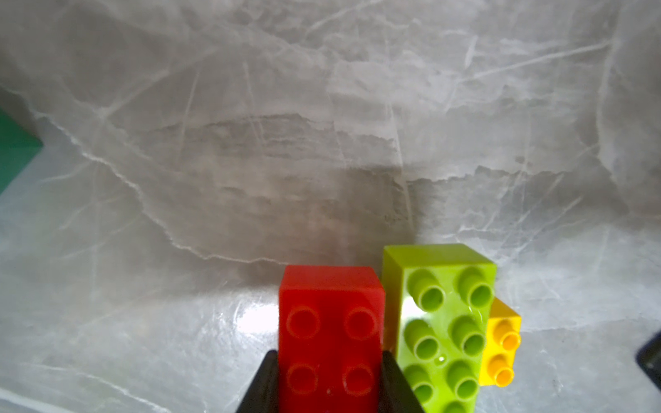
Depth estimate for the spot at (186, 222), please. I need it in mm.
That's 111 millimeters.
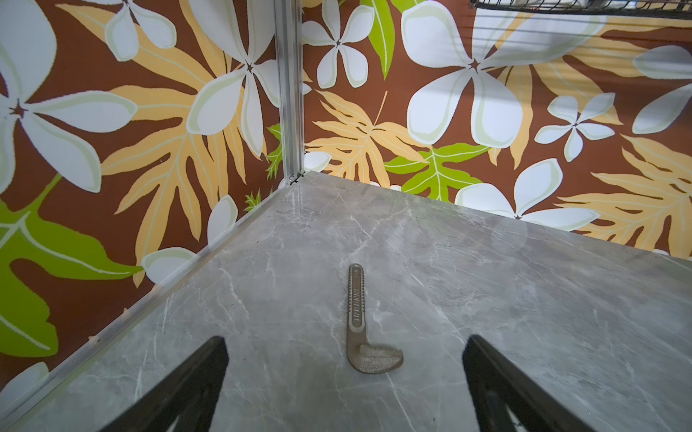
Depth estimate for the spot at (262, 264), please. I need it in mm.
That's 314 millimeters.
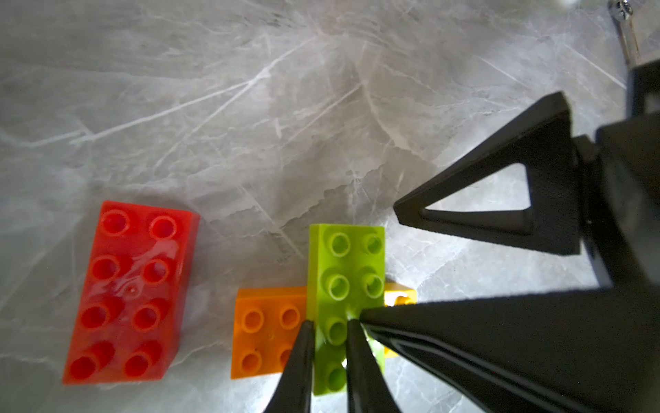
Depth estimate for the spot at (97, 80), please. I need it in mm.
That's 110 millimeters.
